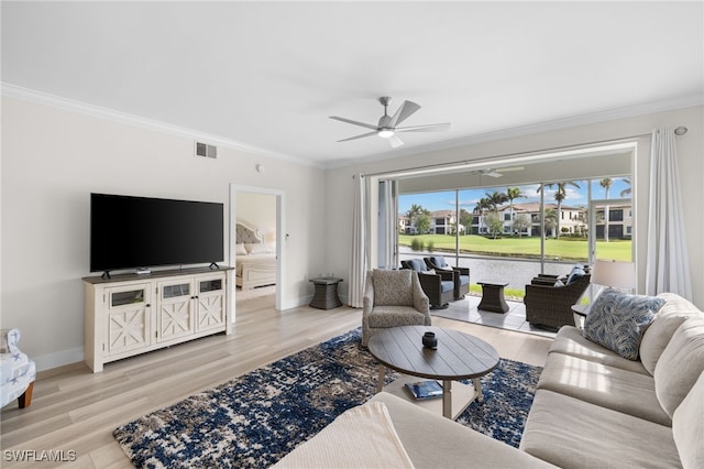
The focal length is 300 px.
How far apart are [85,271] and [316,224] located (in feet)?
11.6

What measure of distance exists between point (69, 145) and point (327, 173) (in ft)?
12.7

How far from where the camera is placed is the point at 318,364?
10.3ft

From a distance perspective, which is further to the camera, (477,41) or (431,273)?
(431,273)

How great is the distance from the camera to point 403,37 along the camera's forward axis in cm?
213

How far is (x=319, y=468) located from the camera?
995 mm

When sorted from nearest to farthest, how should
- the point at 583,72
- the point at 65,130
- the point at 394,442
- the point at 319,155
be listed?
the point at 394,442, the point at 583,72, the point at 65,130, the point at 319,155

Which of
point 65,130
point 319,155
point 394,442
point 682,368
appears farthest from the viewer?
point 319,155

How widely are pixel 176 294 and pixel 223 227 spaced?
116 centimetres

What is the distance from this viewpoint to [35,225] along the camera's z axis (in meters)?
2.95

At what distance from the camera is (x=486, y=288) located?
210 inches

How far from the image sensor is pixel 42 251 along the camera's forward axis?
299 centimetres

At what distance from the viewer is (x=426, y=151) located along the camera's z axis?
15.7ft

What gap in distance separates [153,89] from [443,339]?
11.5 feet

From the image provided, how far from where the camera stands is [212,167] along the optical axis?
14.2ft

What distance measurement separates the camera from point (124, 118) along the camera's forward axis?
3445 mm

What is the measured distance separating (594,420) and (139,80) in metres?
4.04

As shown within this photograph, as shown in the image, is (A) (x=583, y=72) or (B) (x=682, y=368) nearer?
(B) (x=682, y=368)

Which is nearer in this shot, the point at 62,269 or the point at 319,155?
the point at 62,269

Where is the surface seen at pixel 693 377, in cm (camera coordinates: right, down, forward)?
(165, 69, 146)

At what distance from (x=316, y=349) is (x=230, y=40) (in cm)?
308

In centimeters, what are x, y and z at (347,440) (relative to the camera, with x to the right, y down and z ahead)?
(-2, 77, 113)

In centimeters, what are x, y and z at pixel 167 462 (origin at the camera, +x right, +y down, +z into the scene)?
(-109, 135, 180)
